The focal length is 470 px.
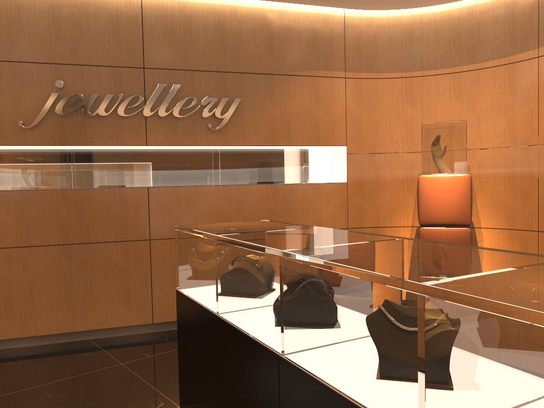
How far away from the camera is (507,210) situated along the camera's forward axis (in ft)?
15.8

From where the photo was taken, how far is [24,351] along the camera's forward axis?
13.9 ft

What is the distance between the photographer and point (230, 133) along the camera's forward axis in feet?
15.8

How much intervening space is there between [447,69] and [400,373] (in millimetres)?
4661

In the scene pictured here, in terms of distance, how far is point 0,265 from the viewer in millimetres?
4233

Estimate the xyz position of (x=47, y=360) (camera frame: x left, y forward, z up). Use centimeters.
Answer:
(191, 399, -133)

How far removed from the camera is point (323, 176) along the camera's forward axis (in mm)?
5155

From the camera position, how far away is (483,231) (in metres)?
4.98

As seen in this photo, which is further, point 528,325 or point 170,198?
point 170,198

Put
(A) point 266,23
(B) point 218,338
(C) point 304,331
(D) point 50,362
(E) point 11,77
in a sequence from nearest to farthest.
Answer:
(C) point 304,331, (B) point 218,338, (D) point 50,362, (E) point 11,77, (A) point 266,23

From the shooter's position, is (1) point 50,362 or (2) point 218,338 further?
(1) point 50,362

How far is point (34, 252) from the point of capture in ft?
14.1

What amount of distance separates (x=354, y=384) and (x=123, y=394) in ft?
8.28

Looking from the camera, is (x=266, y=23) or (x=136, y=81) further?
(x=266, y=23)

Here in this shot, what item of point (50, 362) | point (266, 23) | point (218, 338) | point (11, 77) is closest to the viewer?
point (218, 338)

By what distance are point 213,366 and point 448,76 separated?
4.19 meters

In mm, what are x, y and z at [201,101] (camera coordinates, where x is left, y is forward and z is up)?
(705, 4722, 1025)

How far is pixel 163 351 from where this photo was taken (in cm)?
415

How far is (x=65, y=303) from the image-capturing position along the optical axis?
14.5ft

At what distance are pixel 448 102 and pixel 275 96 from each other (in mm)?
1875

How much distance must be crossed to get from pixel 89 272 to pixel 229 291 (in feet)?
9.40

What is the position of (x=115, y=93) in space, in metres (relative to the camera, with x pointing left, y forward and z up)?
(1.49, 4.47, 1.05)

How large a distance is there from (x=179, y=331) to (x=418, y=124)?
145 inches
